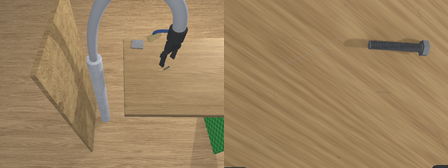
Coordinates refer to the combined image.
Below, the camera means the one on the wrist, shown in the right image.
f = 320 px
[request] distance from camera to the spot at pixel (x=363, y=162)?
[reply] Around 10.2 inches.
[request] what is distance of the bolt located at (x=401, y=46) to the camera
[reply] 8.2 inches.
[request] What distance is the spot at pixel (x=351, y=8) from the camera at?
[reply] 7.9 inches, roughly.
[request] Does the spot at pixel (x=394, y=152) lie beyond 14 inches of the camera?
[reply] No.
[request] how much deeper in the frame is the spot at pixel (x=422, y=160) than the spot at pixel (x=363, y=67)
[reply] Roughly 1.8 inches farther from the camera.
